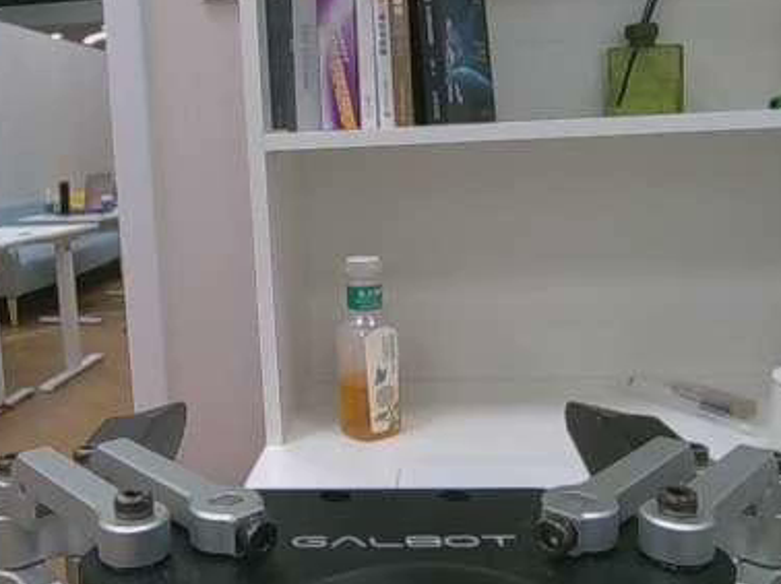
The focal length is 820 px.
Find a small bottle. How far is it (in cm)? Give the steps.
Position in the image: (366, 339)
Opposite edges: (363, 256), (371, 439)
Apparent size = √((371 - 363)² + (439 - 256)²) = 183 px
Physical size ≈ 20.5 cm
Depth = focal length × physical size / apparent size = 820 × 20.5 / 183 = 91.9 cm
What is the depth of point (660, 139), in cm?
89.8
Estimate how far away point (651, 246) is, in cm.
107.4
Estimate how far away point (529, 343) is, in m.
1.11
